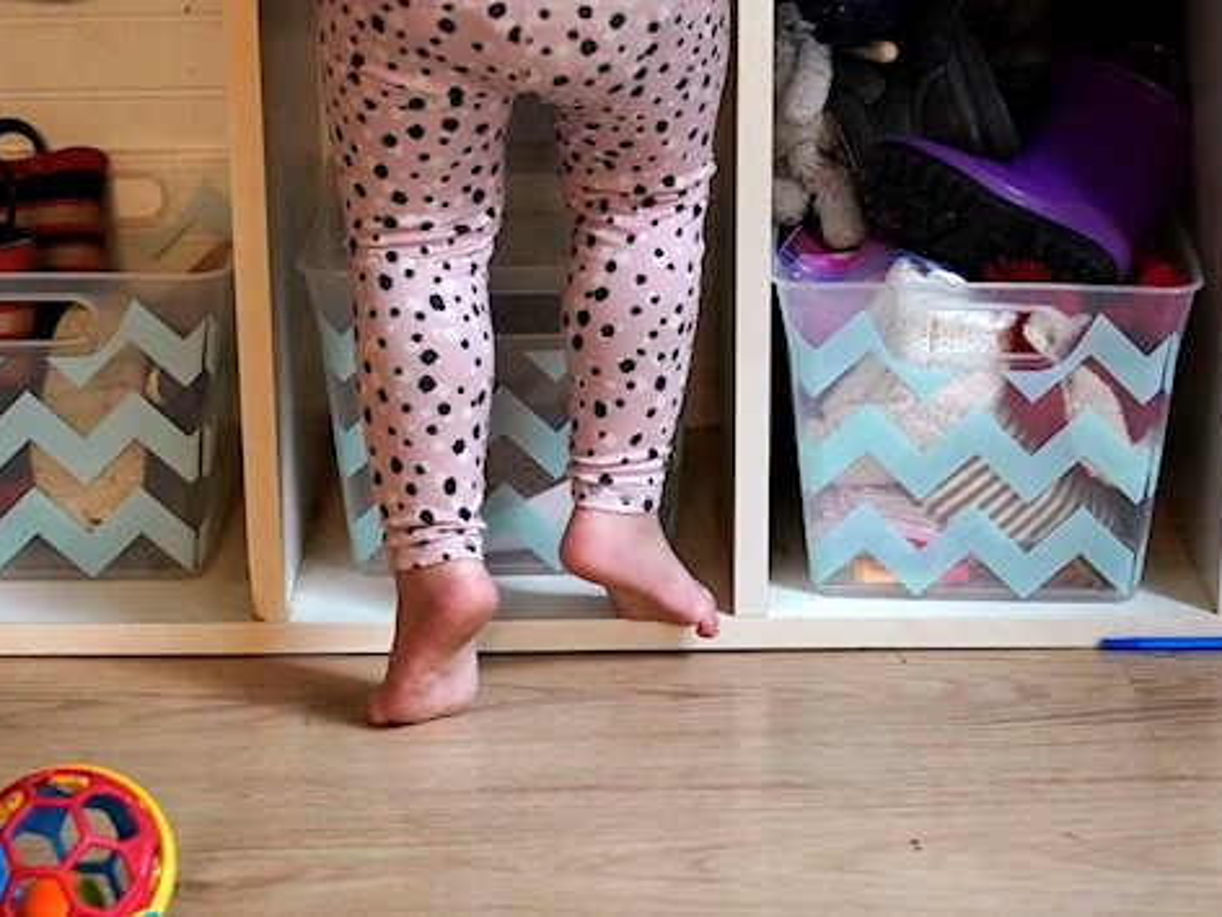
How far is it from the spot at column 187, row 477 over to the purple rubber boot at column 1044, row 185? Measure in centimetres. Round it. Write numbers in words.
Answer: sixty-two centimetres
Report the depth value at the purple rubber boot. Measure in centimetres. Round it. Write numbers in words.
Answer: two hundred twenty-three centimetres
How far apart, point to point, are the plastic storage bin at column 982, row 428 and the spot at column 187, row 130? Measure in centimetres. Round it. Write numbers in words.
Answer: sixty-nine centimetres
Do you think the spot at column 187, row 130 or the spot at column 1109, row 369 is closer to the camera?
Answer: the spot at column 1109, row 369
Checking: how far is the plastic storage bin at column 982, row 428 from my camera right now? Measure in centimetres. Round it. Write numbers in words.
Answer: two hundred twenty-four centimetres
